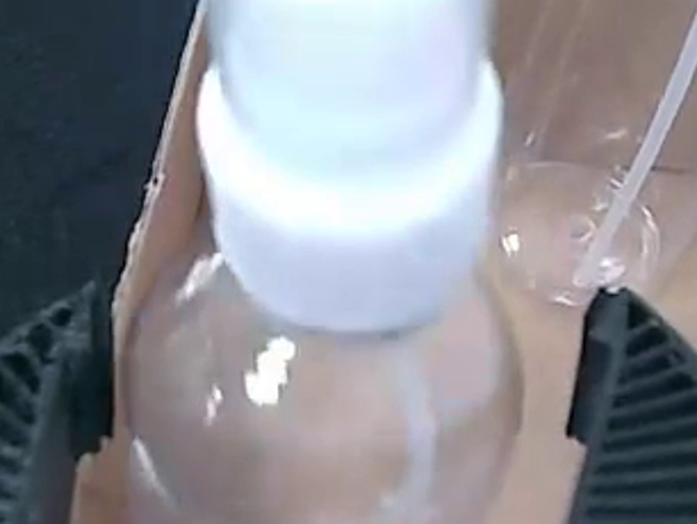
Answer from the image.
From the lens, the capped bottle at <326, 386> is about 114 millimetres away.
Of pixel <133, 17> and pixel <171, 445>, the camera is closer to pixel <171, 445>.
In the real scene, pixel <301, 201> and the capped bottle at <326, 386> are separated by 27 millimetres, point to point.
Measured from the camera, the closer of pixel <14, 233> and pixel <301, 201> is pixel <301, 201>.
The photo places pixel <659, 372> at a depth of 114 millimetres.
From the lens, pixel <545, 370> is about 235 millimetres away.
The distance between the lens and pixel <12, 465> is 101 millimetres.
